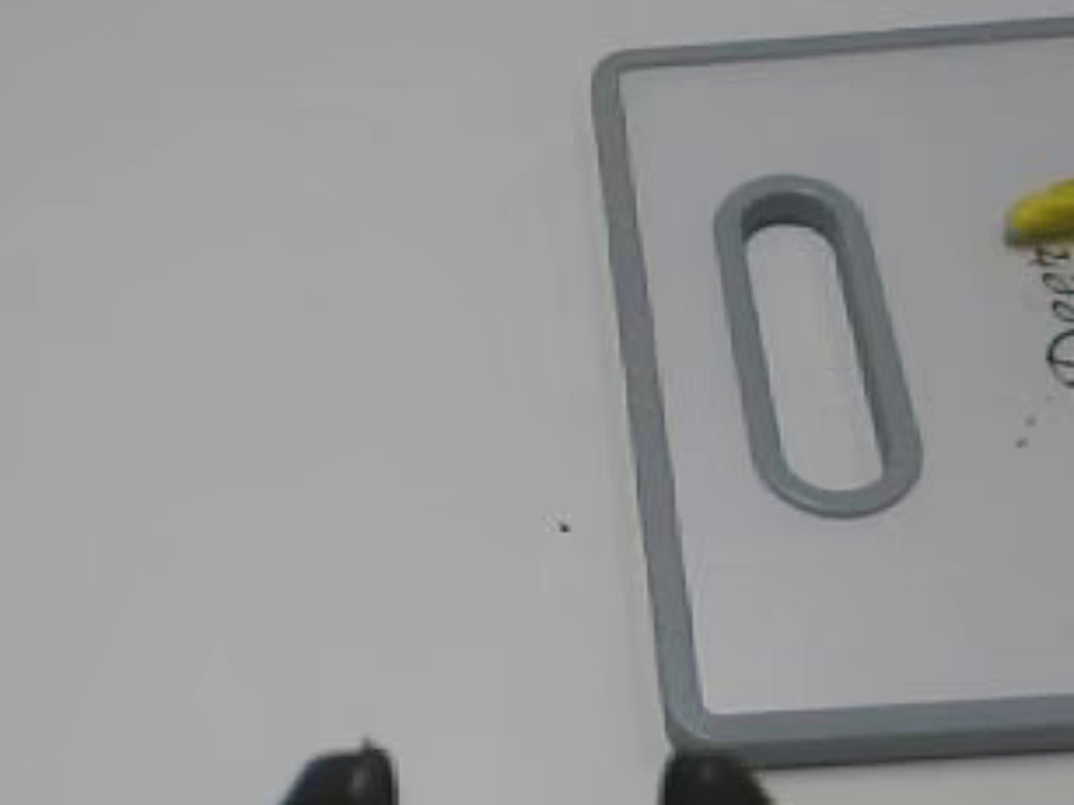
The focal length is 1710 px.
The handle less wide than 2 cm? True or false? False
Depth to the handle, please. In cm, please. Digits only. 46.4
